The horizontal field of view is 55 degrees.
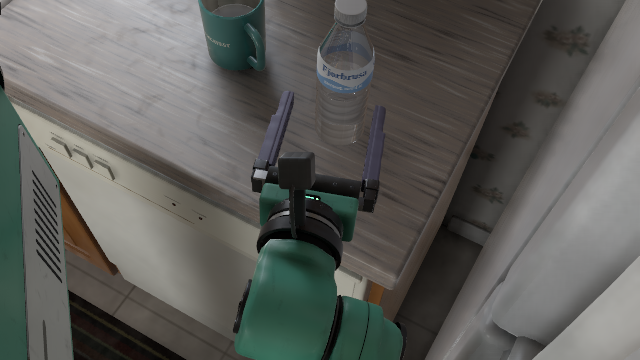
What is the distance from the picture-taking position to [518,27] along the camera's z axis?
2.883 ft

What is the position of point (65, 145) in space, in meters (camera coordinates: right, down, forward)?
(-0.370, -0.050, 0.892)

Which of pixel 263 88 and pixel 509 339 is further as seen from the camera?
pixel 263 88

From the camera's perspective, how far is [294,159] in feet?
1.424

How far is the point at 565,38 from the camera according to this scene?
3.565 feet

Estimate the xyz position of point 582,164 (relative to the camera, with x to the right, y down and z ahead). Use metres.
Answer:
(0.157, -0.009, 0.366)

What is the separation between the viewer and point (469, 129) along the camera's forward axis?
77.8 cm

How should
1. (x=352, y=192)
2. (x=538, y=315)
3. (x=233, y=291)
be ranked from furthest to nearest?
1. (x=233, y=291)
2. (x=352, y=192)
3. (x=538, y=315)

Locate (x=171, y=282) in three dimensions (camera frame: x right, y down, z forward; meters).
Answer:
(-0.303, 0.209, 1.252)

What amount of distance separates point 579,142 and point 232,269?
2.188 ft

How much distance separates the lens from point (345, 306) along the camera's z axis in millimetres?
446

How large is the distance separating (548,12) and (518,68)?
0.479 ft

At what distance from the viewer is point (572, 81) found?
3.771 feet

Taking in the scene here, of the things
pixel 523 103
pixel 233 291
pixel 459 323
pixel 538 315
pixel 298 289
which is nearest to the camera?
pixel 538 315

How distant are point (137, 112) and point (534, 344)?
55.7 centimetres

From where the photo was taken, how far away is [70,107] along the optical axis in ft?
2.547

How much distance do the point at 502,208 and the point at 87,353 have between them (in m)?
1.097

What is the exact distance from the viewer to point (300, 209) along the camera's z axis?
0.462m

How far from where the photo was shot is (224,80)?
80.8 cm

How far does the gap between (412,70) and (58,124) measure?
0.489m

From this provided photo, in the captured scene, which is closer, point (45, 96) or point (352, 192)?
point (352, 192)

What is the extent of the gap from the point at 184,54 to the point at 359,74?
0.297 meters

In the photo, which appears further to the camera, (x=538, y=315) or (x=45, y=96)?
(x=45, y=96)
